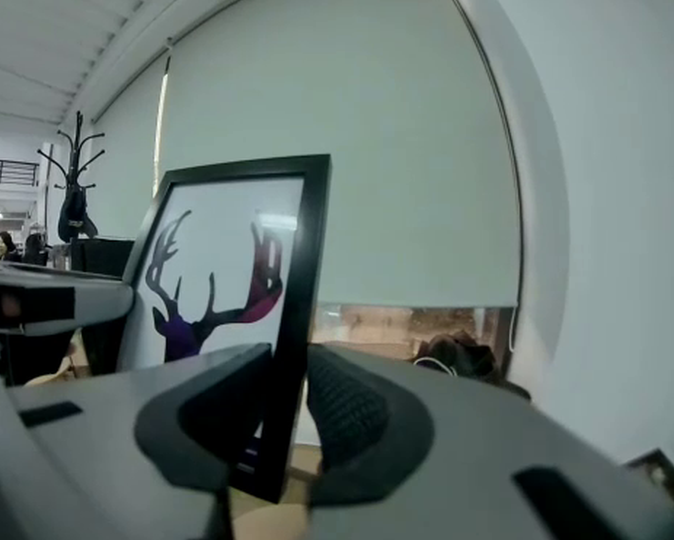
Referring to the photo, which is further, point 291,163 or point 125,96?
point 125,96

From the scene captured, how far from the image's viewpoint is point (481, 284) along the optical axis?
0.678m

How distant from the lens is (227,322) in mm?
119

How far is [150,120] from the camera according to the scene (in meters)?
0.925

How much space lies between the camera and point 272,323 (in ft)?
0.389

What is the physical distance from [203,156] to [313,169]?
1.074m

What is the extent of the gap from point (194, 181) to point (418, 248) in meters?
0.681

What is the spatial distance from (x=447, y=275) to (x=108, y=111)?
9.947ft

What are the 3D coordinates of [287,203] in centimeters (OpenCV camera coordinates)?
(-3.0, -4.1, 12.8)

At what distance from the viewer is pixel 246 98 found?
74.7 centimetres

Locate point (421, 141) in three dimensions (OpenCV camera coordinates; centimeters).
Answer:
(29.5, -40.7, 64.5)

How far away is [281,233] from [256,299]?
0.135 feet

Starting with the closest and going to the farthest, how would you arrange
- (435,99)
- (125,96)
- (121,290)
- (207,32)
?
(121,290)
(435,99)
(207,32)
(125,96)

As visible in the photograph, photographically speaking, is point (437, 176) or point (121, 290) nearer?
point (121, 290)

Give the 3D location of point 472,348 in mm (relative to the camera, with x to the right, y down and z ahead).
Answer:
(438, 261, 680)

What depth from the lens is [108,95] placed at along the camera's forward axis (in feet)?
3.227

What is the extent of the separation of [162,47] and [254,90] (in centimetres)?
126.7

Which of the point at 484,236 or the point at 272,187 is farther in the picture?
the point at 484,236

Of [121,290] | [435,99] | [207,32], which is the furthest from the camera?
[207,32]

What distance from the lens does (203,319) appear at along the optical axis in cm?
11.9

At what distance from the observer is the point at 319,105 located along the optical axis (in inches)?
27.16

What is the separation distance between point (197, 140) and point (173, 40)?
107.4cm

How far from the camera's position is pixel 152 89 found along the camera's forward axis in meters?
0.892
